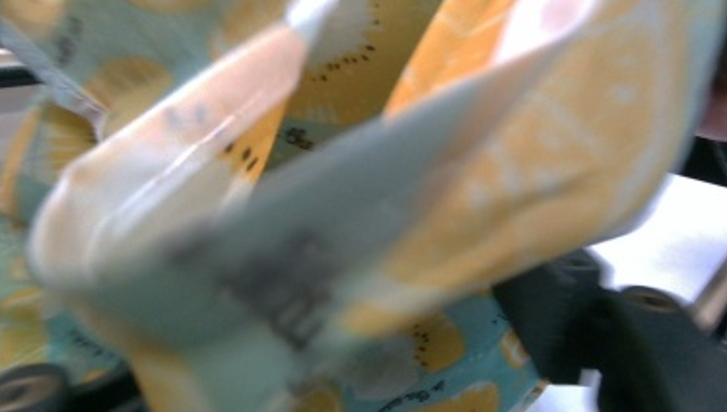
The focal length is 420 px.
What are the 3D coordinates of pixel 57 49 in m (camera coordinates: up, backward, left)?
(0.038, -0.102, 0.074)

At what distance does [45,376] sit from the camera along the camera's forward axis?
0.061 meters

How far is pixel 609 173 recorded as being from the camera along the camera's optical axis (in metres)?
0.064

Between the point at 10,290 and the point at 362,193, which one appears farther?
the point at 10,290

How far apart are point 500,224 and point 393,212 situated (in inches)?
0.63

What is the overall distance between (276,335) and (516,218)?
0.127ft

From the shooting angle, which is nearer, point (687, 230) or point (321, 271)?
point (321, 271)

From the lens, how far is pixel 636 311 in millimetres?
70

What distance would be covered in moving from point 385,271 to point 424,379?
82 mm

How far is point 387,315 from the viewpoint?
0.062 m

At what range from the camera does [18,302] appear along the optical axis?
0.461ft

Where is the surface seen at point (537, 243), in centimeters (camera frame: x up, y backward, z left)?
(-0.6, -6.4, -2.6)

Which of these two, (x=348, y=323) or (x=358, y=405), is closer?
(x=348, y=323)

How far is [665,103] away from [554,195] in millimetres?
24

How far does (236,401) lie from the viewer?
61 millimetres

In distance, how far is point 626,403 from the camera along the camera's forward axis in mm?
63

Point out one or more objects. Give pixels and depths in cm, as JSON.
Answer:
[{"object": "cloth", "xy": [364, 210], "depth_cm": 5.9}]

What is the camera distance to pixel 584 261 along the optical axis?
0.079 metres
